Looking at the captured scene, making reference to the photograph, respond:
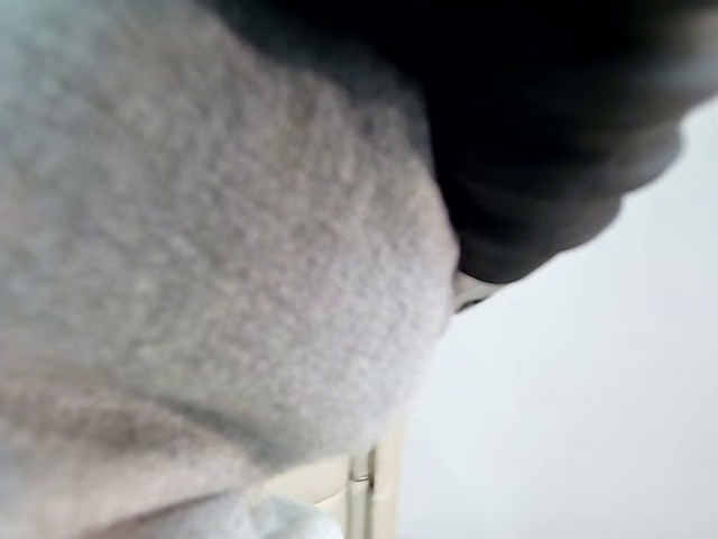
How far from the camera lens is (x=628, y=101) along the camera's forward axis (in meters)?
0.045

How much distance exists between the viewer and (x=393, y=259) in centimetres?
6.6

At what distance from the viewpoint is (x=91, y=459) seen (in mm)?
53

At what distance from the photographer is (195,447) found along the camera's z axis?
0.061m

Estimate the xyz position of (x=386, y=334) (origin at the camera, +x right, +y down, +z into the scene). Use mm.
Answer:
(4, 11, 70)

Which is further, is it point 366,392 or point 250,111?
point 366,392

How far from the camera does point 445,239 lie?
71 mm

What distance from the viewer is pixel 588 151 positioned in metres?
0.051

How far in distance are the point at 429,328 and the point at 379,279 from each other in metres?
0.018

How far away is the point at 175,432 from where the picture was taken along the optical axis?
0.059 m

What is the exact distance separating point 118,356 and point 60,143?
30mm

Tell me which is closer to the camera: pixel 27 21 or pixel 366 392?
pixel 27 21

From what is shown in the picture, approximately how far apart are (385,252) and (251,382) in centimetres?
3.4

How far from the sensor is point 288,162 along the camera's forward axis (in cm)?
5.4

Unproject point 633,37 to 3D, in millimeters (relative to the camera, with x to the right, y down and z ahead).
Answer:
(31, -28, 40)

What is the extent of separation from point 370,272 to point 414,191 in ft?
0.057

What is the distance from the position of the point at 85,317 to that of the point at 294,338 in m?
0.030

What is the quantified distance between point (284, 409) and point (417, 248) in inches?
1.62

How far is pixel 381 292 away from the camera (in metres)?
0.067

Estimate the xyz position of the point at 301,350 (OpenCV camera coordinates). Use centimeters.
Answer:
(-1.2, 1.3, 6.3)
